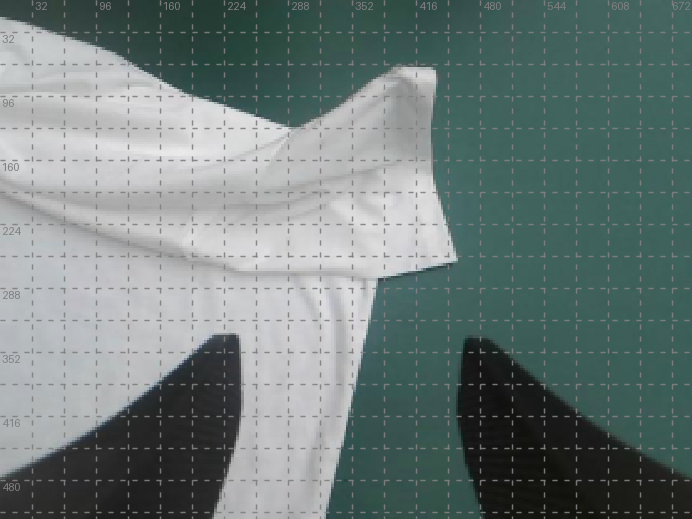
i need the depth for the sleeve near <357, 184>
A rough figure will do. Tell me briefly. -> Looks like 16 in.
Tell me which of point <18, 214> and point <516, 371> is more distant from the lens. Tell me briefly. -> Farther: point <18, 214>
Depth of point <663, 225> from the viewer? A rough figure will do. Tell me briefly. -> Around 16 in.
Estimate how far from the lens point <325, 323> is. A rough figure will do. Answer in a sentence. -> I'd say 15 in.
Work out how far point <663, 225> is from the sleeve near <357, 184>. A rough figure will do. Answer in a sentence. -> It's about 9 in.
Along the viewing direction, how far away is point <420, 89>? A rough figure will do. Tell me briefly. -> Approximately 14 in.
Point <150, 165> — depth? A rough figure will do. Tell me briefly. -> About 15 in.
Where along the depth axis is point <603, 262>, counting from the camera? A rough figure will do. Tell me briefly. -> Depth: 16 in.
